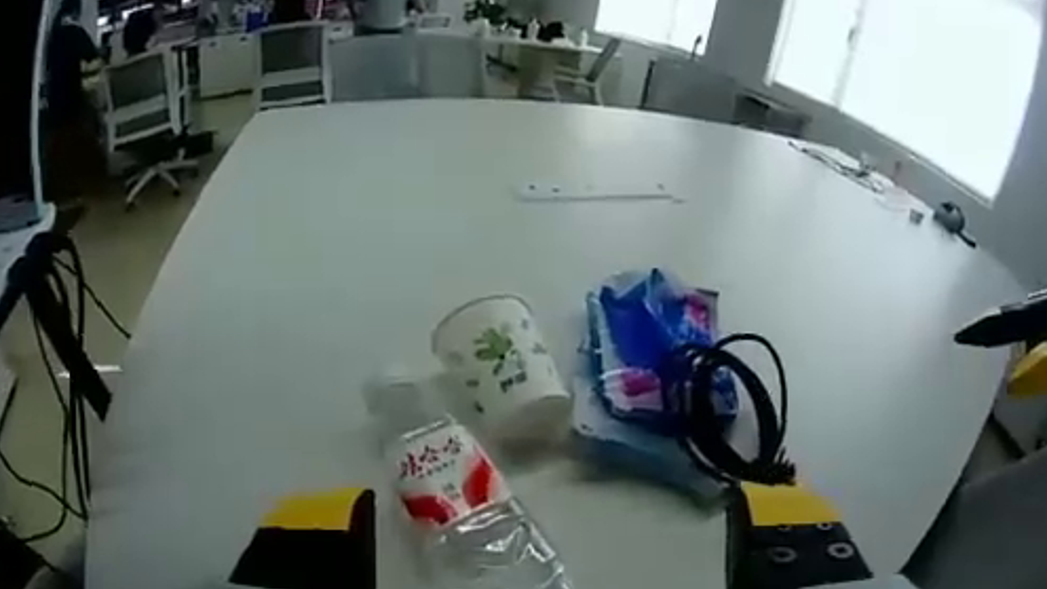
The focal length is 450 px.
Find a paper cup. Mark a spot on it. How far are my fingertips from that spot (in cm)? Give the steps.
Where the fingertips would meet: pixel (543, 471), depth: about 12.4 cm
Paper cup: pixel (488, 345), depth: about 26.5 cm
Forward = object depth - fingertip depth = 26.5 - 12.4 = 14.1 cm
Right of the fingertips: about -3.6 cm
Down from the fingertips: about -2.3 cm
Straight-line distance = sqrt(forward^2 + right^2 + down^2) = sqrt(14.1^2 + (-3.6)^2 + (-2.3)^2) = 14.7 cm
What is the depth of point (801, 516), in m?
0.077
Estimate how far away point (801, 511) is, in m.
0.079
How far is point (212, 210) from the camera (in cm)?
44.7
